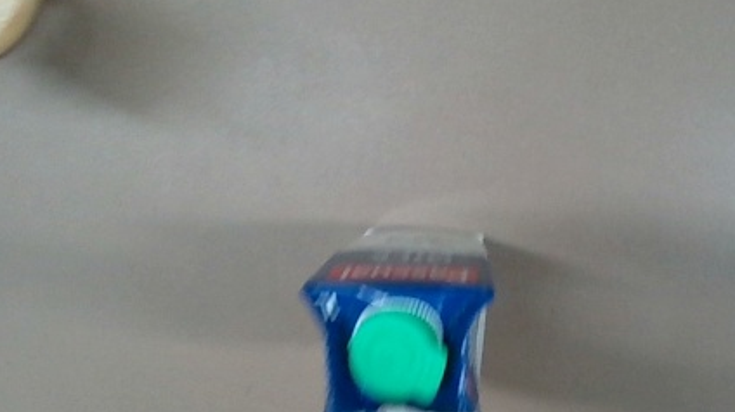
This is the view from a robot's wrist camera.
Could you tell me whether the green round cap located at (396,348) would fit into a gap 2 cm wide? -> no
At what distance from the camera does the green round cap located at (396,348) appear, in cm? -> approx. 23.4 cm
